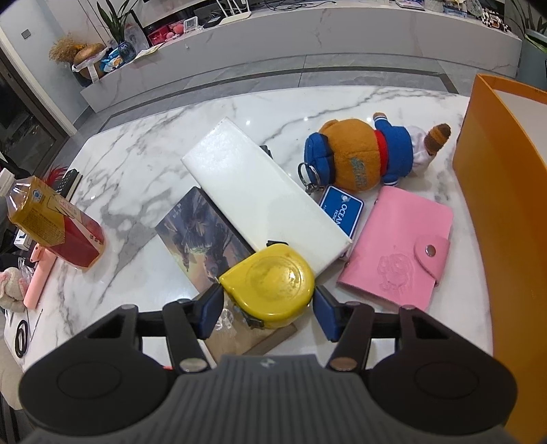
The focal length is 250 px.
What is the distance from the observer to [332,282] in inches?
8.02

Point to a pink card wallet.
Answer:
[397, 249]

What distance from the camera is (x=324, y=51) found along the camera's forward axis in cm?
117.5

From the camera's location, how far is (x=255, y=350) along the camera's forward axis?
6.49 inches

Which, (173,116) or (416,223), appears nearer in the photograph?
(416,223)

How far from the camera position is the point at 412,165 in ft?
0.652

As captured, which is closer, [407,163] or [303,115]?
[407,163]

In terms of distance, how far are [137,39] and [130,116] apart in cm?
67.2

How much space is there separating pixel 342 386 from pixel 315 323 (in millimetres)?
149

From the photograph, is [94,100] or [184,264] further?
[94,100]

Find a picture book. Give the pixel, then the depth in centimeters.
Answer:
[202,239], 20.8 centimeters

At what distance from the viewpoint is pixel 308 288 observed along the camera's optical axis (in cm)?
12.4

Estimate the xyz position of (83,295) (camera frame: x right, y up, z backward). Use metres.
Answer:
(-0.250, -0.088, -0.273)

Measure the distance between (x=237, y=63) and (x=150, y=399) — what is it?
67.07 inches

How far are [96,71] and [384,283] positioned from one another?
2.364m

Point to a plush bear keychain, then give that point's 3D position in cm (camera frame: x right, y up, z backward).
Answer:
[362, 157], at (7.9, 6.1, -20.0)

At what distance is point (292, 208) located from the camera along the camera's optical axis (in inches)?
7.39

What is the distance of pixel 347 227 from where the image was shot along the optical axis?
0.215 m

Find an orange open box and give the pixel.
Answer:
(506,212)

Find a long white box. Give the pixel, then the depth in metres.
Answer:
[260, 198], 0.194 metres

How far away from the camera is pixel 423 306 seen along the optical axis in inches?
6.05

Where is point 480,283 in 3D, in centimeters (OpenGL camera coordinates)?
(18.3, -4.6, -16.2)

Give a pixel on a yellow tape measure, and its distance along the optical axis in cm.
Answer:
[270,283], 12.7 cm
